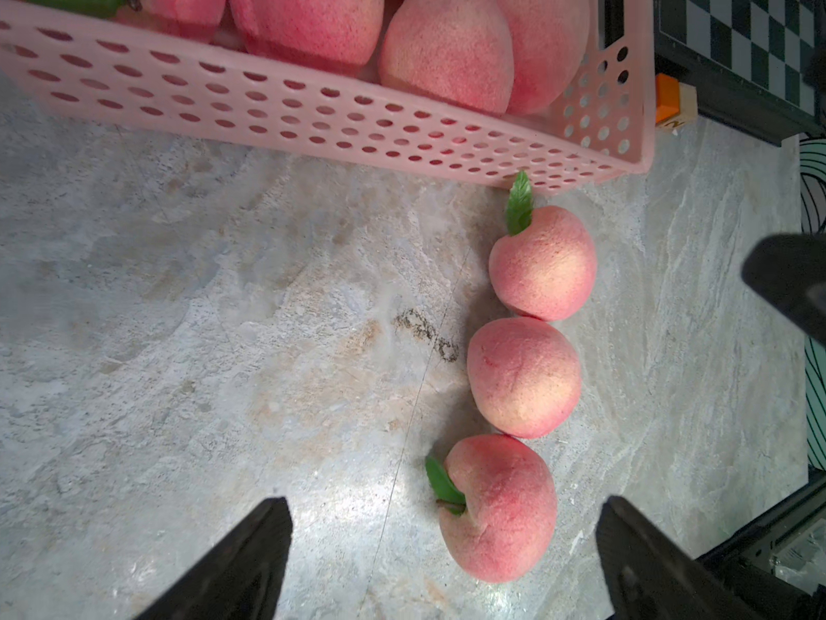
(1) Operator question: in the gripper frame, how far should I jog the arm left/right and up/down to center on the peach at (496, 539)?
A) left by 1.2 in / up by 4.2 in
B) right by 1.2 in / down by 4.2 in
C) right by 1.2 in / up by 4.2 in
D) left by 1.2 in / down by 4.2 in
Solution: B)
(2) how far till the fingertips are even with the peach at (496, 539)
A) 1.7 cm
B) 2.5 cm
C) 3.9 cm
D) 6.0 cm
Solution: D)
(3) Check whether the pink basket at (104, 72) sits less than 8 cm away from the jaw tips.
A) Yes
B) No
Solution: B)
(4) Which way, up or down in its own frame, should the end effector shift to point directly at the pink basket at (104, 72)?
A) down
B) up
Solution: B)
